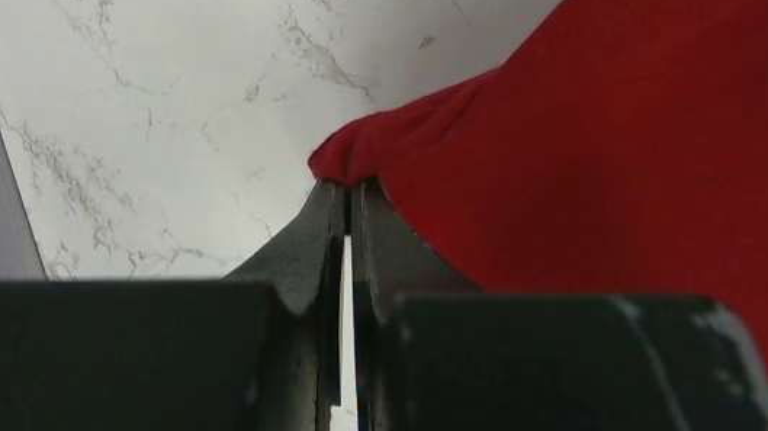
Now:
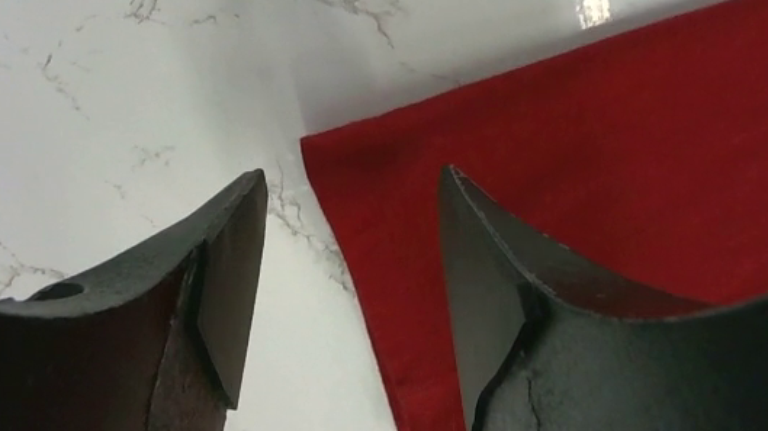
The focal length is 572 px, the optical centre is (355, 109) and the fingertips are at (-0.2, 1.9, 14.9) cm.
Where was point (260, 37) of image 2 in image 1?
[307, 103]
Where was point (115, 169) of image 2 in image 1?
[234, 184]
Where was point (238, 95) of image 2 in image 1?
[297, 135]
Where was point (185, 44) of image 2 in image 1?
[271, 110]
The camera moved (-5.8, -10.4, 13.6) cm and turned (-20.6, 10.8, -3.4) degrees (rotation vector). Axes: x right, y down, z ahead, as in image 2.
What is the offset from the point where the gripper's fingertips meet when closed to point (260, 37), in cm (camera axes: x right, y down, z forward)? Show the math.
Match in image 1: (307, 103)
Lens distortion: small
Corrected for the turn = (307, 103) rotated by (20.6, -10.8, 3.4) degrees = (193, -124)
Parallax in y = -124 - 37 = -161 px
Pixels from centre = -124 - 109 = -233 px
Depth = (focal length × move down - pixels from centre × move ahead) / parallax = (572 × (-10.4) - (-233) × 13.6) / (-161) = (-5948.8 - (-3168.8)) / (-161) = -2780 / (-161) = 17.3 cm
Right of the camera = (x - centre x) × depth / focal length = (260 - 355) × 17.3 / 572 = -2.9 cm
Down from the camera = (y - centre y) × depth / focal length = (37 - 109) × 17.3 / 572 = -2.2 cm
Offset = (right, down, depth) - fingertips = (-2.9, -2.2, 17.3) - (-0.2, 1.9, 14.9) = (-2.7, -4.1, 2.4) cm
Would closing now pinch that exact spot? no
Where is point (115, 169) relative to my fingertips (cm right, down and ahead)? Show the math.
Match in image 1: (234, 184)
Lens distortion: small
Corrected for the turn = (234, 184) rotated by (20.6, -10.8, 3.4) degrees = (112, -38)
Parallax in y = -38 - 169 = -207 px
Pixels from centre = -38 - 109 = -147 px
Depth = (focal length × move down - pixels from centre × move ahead) / parallax = (572 × (-10.4) - (-147) × 13.6) / (-207) = (-5948.8 - (-1999.2)) / (-207) = -3949.6 / (-207) = 19.1 cm
Right of the camera = (x - centre x) × depth / focal length = (115 - 355) × 19.1 / 572 = -8.0 cm
Down from the camera = (y - centre y) × depth / focal length = (169 - 109) × 19.1 / 572 = 2.0 cm
Offset = (right, down, depth) - fingertips = (-8.0, 2.0, 19.1) - (-0.2, 1.9, 14.9) = (-7.8, 0.1, 4.2) cm
Would closing now pinch that exact spot? no
